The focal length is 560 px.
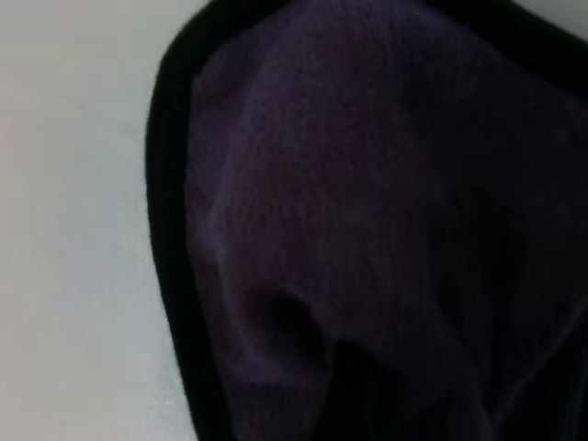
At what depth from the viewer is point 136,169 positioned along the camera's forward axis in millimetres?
132

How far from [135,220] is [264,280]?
38 millimetres

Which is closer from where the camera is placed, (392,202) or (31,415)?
(392,202)

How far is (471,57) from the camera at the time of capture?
123 mm

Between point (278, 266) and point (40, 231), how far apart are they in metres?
0.06

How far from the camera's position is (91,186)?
0.13 metres

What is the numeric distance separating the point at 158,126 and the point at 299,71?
0.04 metres

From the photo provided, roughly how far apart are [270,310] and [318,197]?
2.7 centimetres

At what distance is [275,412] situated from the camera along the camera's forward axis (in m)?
0.13

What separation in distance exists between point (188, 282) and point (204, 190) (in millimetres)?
23

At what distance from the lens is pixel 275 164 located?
0.11 meters

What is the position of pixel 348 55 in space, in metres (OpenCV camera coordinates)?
(0.012, -0.035, 0.116)

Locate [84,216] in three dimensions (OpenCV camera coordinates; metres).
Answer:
(-0.048, -0.002, 0.133)

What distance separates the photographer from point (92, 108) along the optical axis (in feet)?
0.42

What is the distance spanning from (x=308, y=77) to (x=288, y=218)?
0.03 m

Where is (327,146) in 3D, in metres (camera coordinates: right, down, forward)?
(0.008, -0.016, 0.115)

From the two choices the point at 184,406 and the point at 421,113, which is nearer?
the point at 421,113

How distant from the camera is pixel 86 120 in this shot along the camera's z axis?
12.9 cm

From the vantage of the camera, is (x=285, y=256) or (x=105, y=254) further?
(x=105, y=254)

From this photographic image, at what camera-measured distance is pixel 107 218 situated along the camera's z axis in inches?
5.26

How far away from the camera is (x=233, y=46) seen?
0.12 metres
